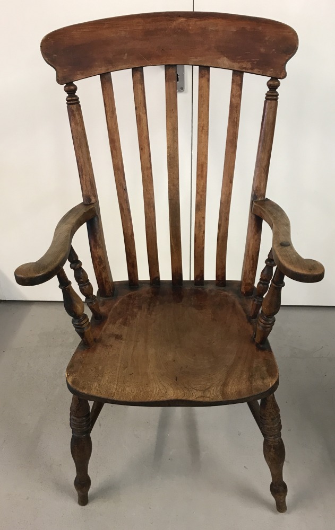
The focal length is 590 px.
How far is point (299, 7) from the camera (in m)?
1.523
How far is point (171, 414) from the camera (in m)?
1.611
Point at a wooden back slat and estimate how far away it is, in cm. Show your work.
Location: (173, 173)
Edges: (170, 67), (178, 284)
Size in pixels = sqrt((178 - 170)^2 + (284 - 67)^2) = 217 px
Physical size ≈ 50.0 cm
Distance = focal length * physical size / size in pixels = 590 * 50.0 / 217 = 135.9 cm
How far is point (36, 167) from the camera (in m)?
1.809
